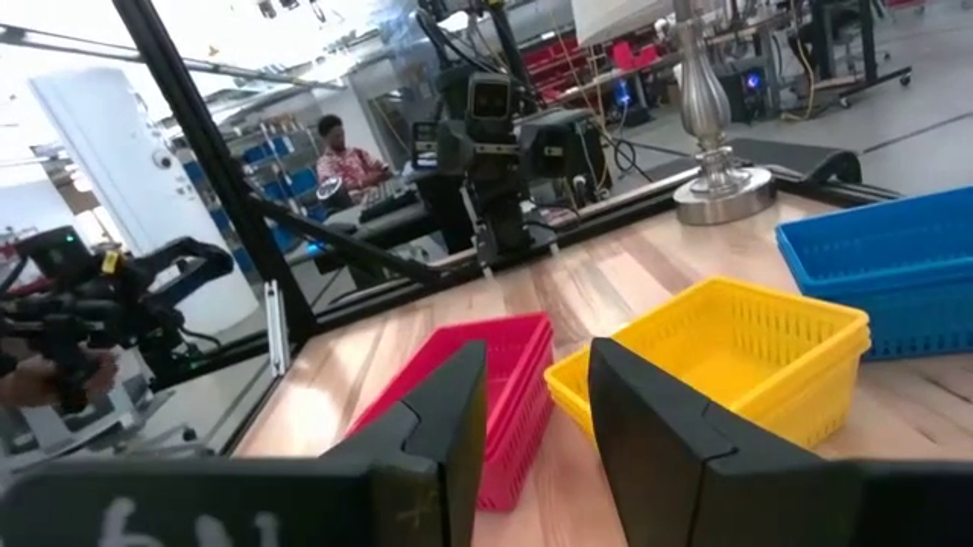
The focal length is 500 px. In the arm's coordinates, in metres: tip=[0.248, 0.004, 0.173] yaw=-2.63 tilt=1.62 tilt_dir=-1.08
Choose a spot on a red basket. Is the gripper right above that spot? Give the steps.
Red basket: at (508, 458)
Spot straight below the gripper: below the picture
Offset right in the picture ≈ -0.052 m
Offset up in the picture ≈ 0.169 m
Picture right, in the arm's axes = (cos(yaw), sin(yaw)) = (cos(-2.63), sin(-2.63)) = (-0.872, -0.490)
Picture up, in the arm's axes = (-sin(yaw), cos(yaw)) = (0.490, -0.872)
Move = offset right × picture right + offset up × picture up = -0.052 × (-0.872, -0.490) + 0.169 × (0.490, -0.872) = (0.128, -0.122) m
Target = tip + move = (0.248, 0.004) + (0.128, -0.122) = (0.376, -0.118) m
Distance to move = √(0.128² + (-0.122)²) = 0.177 m
Lined up (within 0.02 m)? 0.177 ≥ 0.02, so no
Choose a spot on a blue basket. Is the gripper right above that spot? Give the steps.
Blue basket: at (879, 257)
Spot straight below the gripper: below the picture
Offset right in the picture ≈ 0.248 m
Offset up in the picture ≈ 0.255 m
Picture right, in the arm's axes = (cos(yaw), sin(yaw)) = (cos(-2.63), sin(-2.63)) = (-0.872, -0.490)
Picture up, in the arm's axes = (-sin(yaw), cos(yaw)) = (0.490, -0.872)
Move = offset right × picture right + offset up × picture up = 0.248 × (-0.872, -0.490) + 0.255 × (0.490, -0.872) = (-0.091, -0.344) m
Target = tip + move = (0.248, 0.004) + (-0.091, -0.344) = (0.157, -0.340) m
Distance to move = √((-0.091)² + (-0.344)²) = 0.356 m
Lined up (within 0.02 m)? 0.356 ≥ 0.02, so no
